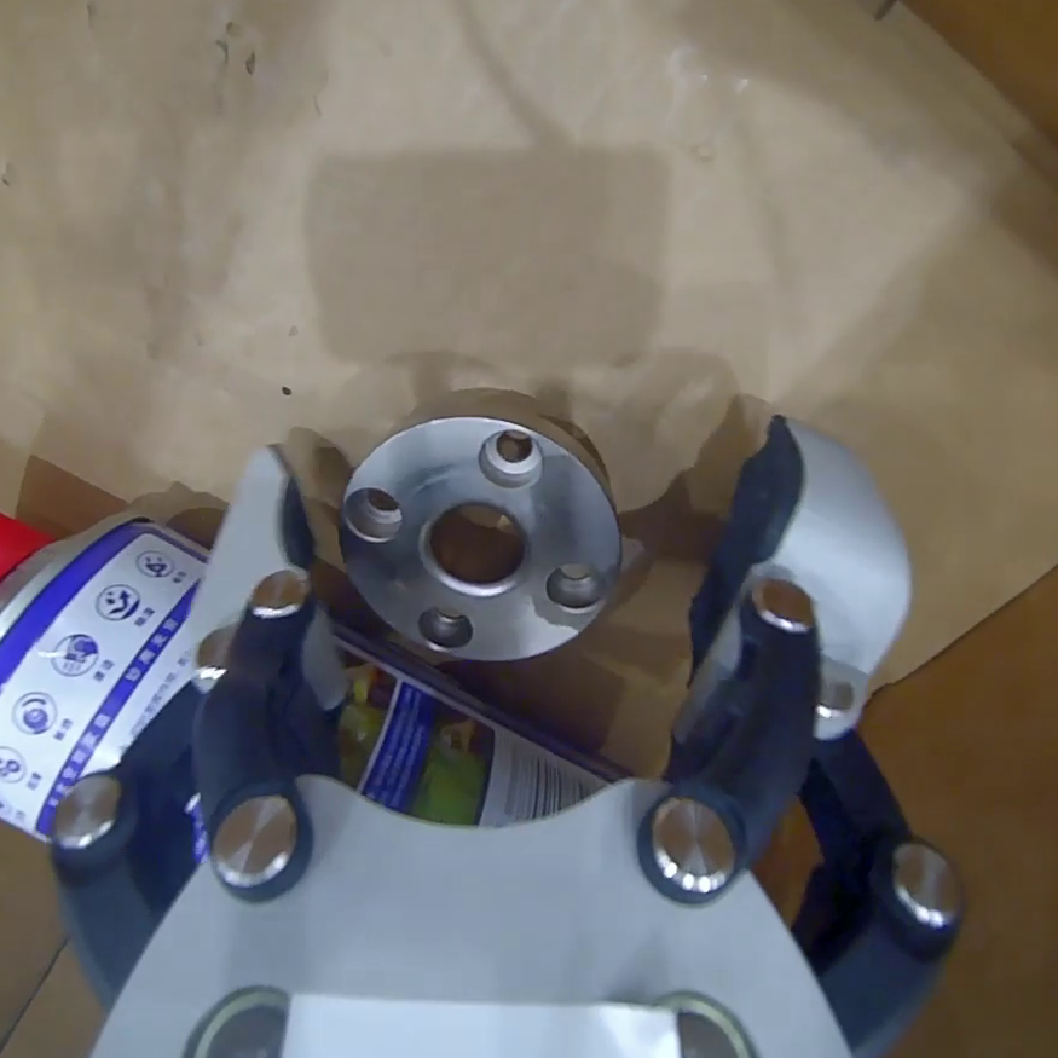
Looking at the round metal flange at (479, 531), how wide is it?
5 cm
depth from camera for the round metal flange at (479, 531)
12 cm
